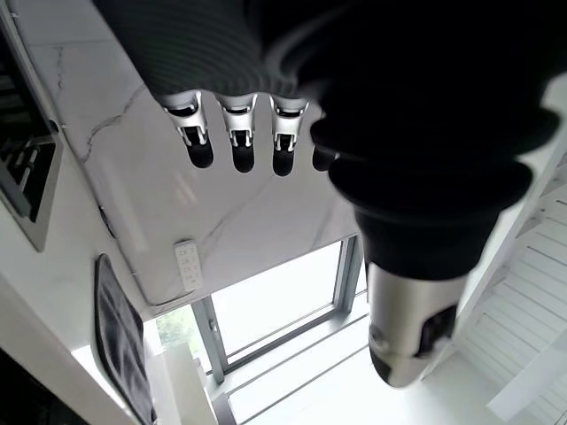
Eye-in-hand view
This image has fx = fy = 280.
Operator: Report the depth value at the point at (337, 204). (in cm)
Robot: 114.2 cm
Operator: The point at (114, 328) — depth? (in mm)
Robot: 406 mm
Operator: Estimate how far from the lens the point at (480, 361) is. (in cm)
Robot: 212.1 cm
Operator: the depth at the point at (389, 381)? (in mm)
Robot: 89 mm
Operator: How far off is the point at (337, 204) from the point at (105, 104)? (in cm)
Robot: 82.0 cm
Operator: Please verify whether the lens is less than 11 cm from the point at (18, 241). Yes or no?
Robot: no
